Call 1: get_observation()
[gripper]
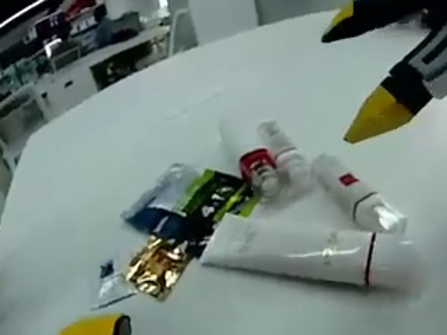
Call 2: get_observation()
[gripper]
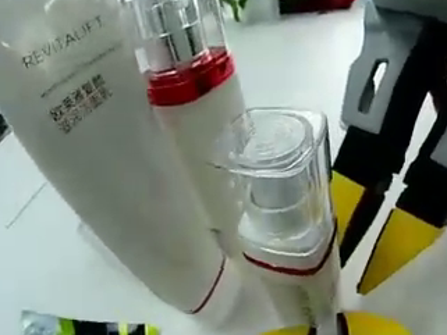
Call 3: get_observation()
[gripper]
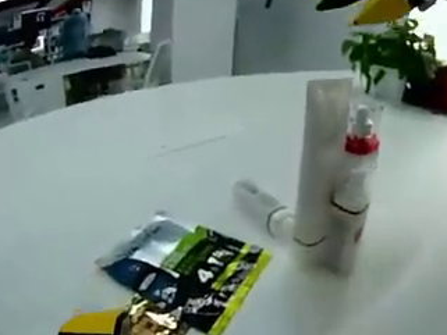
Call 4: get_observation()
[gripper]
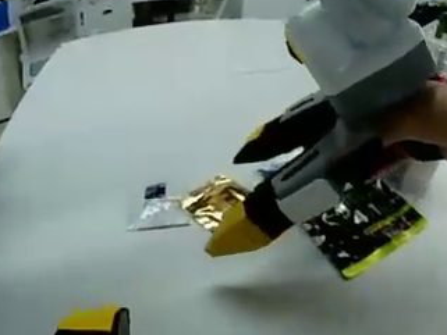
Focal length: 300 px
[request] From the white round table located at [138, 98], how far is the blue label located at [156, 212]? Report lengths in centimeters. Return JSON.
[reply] {"result_cm": 26.3}
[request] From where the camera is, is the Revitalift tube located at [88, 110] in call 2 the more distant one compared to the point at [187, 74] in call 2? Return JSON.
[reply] {"result": false}
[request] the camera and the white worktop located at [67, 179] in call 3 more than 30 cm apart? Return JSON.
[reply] {"result": true}
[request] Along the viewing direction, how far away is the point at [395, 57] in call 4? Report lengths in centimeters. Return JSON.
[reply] {"result_cm": 11.8}
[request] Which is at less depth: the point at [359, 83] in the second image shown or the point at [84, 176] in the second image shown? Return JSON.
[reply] {"result": "point at [84, 176] in the second image shown"}
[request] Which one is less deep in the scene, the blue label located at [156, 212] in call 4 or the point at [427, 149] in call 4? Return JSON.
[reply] {"result": "point at [427, 149] in call 4"}
